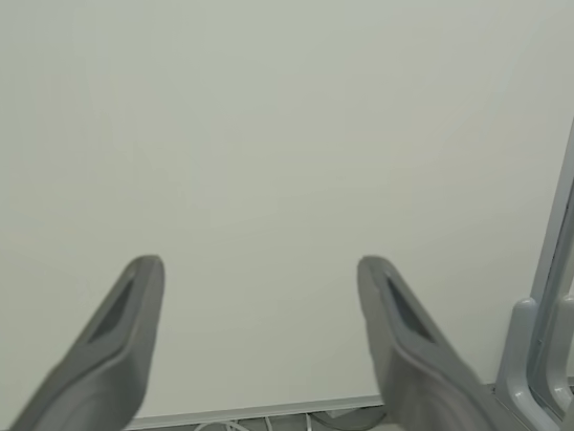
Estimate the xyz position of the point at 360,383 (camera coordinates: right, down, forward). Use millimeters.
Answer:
(118, 267, 805)

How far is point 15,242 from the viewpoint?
625 millimetres

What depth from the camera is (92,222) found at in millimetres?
638

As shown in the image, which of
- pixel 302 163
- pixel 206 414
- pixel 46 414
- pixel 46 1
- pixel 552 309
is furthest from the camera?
pixel 552 309

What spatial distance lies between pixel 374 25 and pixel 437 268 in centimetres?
35.9

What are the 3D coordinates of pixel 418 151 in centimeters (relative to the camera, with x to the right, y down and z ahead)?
(17.8, -8.6, 69.9)

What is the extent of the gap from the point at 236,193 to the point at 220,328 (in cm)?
20.0

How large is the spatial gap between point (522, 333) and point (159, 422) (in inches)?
23.45

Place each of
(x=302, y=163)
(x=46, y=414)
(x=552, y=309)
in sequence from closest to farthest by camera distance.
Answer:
(x=46, y=414), (x=302, y=163), (x=552, y=309)

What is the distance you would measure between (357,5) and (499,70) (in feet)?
0.704

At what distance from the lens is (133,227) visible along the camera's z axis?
0.650 meters

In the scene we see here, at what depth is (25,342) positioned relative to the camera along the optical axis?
0.668 m

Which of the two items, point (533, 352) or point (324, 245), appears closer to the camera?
point (324, 245)

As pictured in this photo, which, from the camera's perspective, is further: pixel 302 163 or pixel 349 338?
pixel 349 338

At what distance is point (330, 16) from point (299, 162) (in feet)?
0.586

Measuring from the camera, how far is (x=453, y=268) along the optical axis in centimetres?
77.4

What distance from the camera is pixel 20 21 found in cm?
55.2

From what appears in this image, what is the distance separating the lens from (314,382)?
78.8cm

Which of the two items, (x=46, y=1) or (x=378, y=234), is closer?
(x=46, y=1)

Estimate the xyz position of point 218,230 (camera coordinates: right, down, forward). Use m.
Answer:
(-0.090, 0.020, 0.675)

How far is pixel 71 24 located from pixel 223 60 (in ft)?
0.560

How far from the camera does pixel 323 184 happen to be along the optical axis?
2.248 ft

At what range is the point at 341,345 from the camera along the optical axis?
0.776 metres
